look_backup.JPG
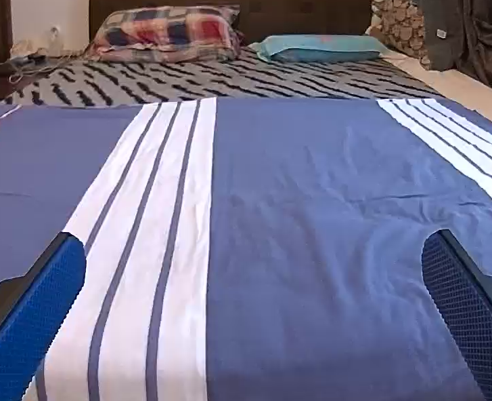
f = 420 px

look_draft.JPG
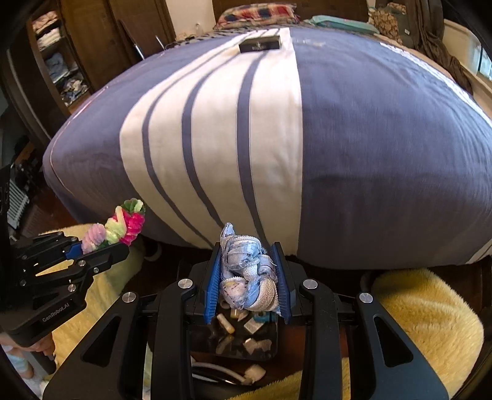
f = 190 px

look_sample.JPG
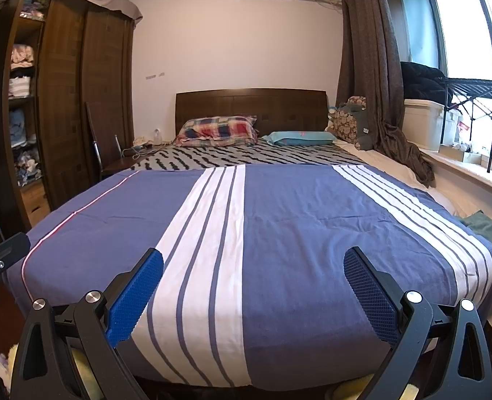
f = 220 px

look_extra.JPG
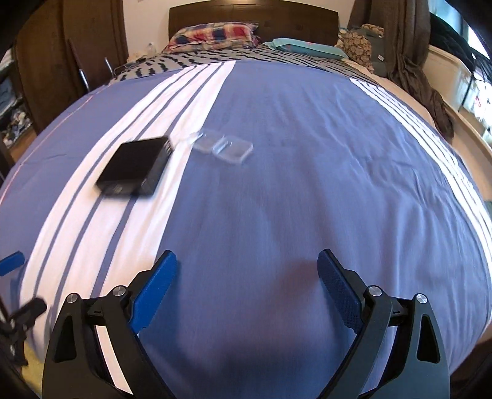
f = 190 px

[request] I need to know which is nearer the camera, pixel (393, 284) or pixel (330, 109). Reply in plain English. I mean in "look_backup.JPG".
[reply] Of pixel (393, 284) and pixel (330, 109), the one in front from the camera's view is pixel (393, 284).
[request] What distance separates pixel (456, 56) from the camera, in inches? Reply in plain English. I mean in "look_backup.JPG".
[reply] Pixel (456, 56) lies at roughly 58.7 inches from the camera.
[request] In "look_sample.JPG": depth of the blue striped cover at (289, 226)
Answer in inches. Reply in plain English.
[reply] From where the picture was taken, the blue striped cover at (289, 226) is about 21.4 inches away.
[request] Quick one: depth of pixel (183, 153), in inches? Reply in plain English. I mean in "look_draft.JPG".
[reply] Seen from the camera, pixel (183, 153) lies at a depth of 6.5 inches.
